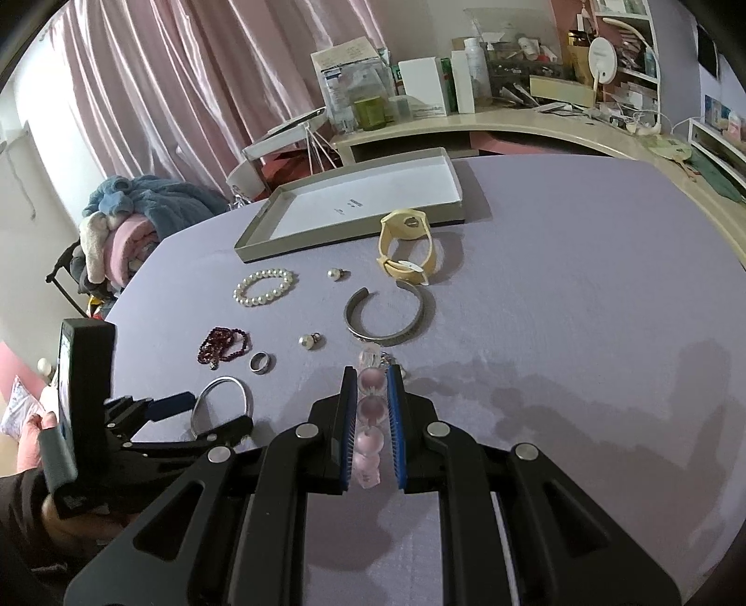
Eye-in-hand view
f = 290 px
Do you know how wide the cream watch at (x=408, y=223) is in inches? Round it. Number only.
2
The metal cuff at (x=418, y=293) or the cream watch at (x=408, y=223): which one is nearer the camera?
metal cuff
